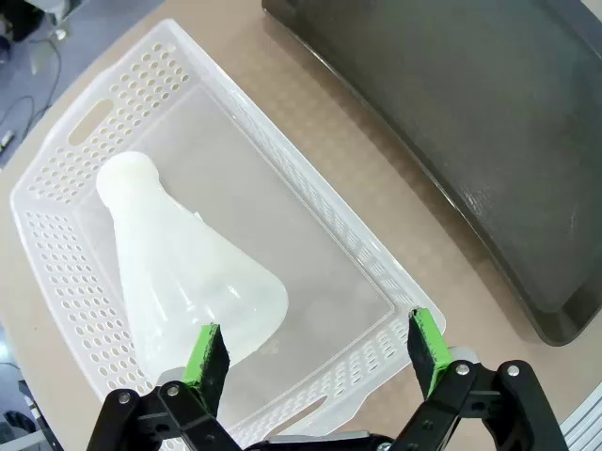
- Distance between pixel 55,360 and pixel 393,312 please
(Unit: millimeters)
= 344
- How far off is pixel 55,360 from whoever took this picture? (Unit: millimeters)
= 281
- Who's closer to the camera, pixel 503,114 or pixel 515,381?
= pixel 515,381
